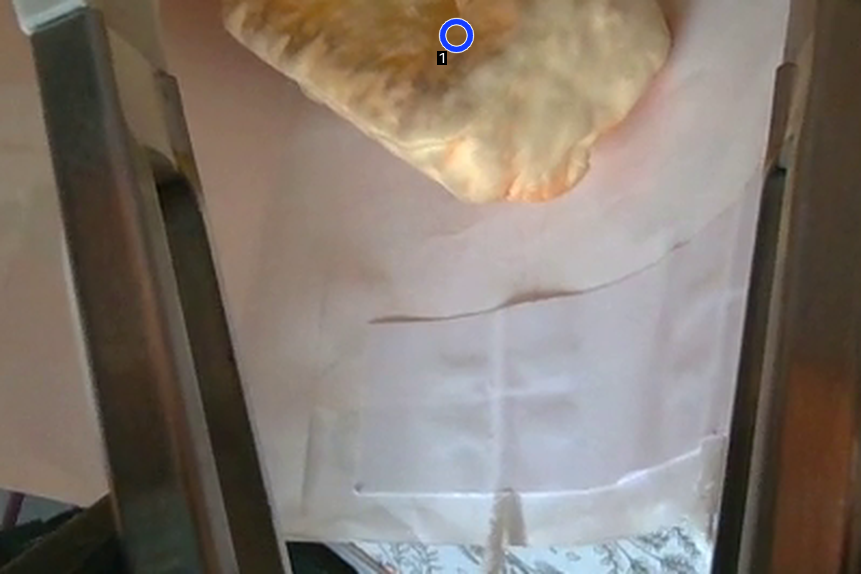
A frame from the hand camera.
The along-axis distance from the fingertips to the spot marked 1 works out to 0.100 m.
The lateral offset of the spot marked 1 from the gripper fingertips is 0.008 m left.
